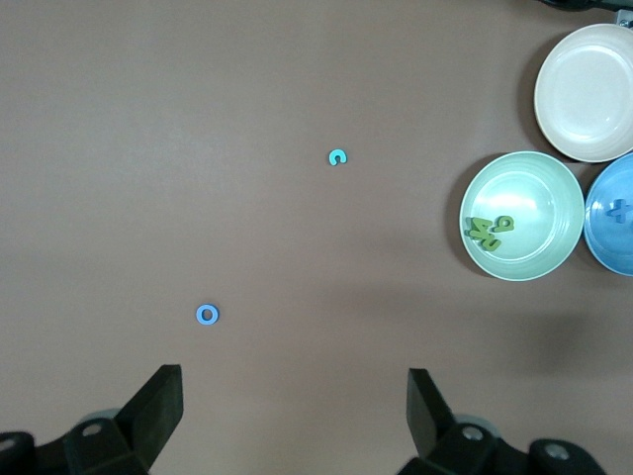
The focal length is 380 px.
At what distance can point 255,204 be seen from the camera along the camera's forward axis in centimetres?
57.9

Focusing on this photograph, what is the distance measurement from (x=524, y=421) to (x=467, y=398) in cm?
11.3

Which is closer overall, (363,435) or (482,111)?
(482,111)

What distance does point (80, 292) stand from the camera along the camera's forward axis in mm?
579

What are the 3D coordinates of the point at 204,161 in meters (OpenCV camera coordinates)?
(-0.171, -0.118, 0.567)

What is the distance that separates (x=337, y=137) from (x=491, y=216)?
26.9cm

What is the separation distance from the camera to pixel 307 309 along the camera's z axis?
0.604m

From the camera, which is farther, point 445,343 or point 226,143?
point 445,343

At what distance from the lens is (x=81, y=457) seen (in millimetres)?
95

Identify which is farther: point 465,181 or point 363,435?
point 363,435

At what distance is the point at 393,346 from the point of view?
0.620 metres

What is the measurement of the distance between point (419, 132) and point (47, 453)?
57.3cm

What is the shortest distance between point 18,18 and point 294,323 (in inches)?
22.84

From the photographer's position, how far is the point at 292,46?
0.554 meters

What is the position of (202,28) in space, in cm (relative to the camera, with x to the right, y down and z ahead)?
(-16.8, -30.5, 54.3)

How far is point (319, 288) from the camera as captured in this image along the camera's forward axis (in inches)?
23.65

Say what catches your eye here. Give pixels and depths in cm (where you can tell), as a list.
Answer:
- blue ring (207, 315)
- green plate (538, 193): 59.8 cm

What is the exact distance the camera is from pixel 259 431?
624mm
